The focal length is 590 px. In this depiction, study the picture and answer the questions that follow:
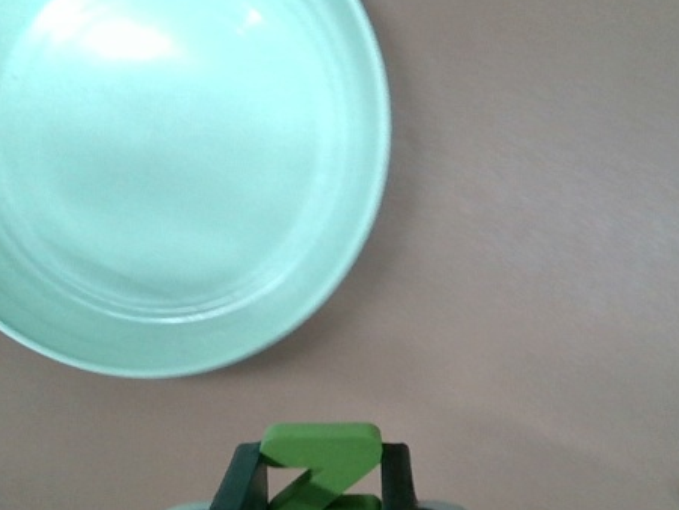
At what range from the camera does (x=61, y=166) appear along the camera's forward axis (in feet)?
0.837

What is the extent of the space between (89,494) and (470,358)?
192mm

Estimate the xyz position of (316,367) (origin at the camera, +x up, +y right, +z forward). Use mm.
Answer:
(-51, -10, 265)

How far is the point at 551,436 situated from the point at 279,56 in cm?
20.6

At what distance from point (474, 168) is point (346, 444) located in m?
0.148

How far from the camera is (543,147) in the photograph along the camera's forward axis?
24.6 centimetres

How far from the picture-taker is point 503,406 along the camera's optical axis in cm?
26.2

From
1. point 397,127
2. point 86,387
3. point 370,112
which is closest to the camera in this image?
point 370,112

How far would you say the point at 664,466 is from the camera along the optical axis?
0.261 metres

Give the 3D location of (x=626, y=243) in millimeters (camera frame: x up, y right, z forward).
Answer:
(5, 125, 249)

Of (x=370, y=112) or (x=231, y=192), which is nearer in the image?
(x=370, y=112)

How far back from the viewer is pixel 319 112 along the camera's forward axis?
0.242 meters

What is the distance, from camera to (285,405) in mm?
269

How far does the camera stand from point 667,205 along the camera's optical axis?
9.68 inches

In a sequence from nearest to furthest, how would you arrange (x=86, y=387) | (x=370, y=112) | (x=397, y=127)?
(x=370, y=112) < (x=397, y=127) < (x=86, y=387)

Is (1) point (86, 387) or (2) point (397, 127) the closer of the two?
(2) point (397, 127)

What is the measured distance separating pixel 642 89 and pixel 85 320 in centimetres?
25.6

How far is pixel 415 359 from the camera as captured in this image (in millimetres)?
262

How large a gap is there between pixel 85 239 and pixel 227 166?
0.232 feet

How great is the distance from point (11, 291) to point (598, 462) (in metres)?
0.270

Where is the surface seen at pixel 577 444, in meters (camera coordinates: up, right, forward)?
(-0.087, 0.109, 0.262)

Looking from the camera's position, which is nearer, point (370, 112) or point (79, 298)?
point (370, 112)

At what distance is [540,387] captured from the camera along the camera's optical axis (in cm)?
26.0
